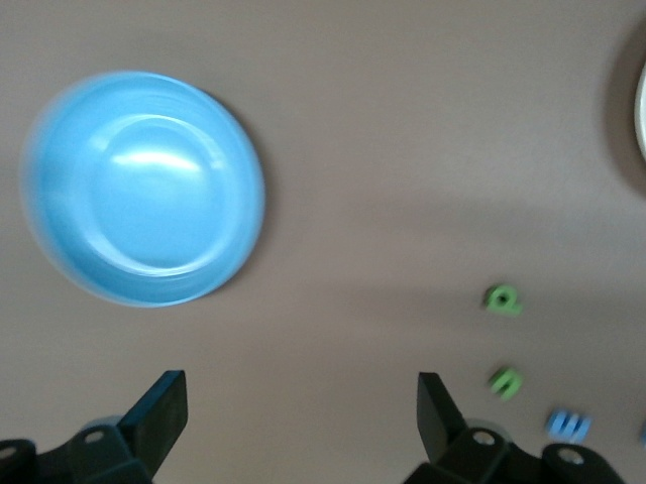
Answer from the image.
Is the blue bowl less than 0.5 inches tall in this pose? No
